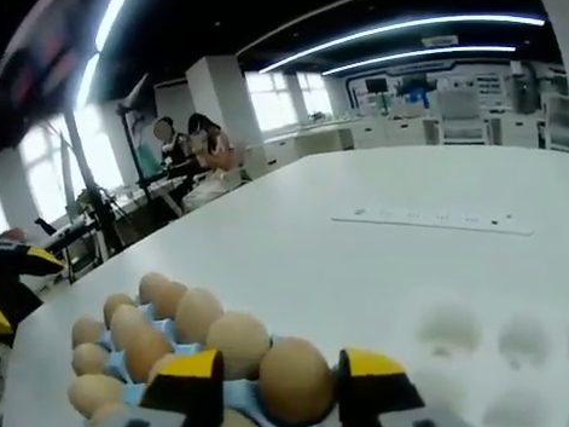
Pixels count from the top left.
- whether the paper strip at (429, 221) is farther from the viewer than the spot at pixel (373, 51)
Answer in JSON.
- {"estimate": false}
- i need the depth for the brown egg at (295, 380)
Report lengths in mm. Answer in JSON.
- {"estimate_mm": 99}
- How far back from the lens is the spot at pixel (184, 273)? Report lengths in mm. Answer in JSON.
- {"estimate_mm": 340}
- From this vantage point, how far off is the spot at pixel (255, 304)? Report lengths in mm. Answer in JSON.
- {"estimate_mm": 237}
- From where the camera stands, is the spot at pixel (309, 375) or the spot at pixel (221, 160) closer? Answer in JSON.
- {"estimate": "spot at pixel (309, 375)"}
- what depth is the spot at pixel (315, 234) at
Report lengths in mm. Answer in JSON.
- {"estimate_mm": 350}
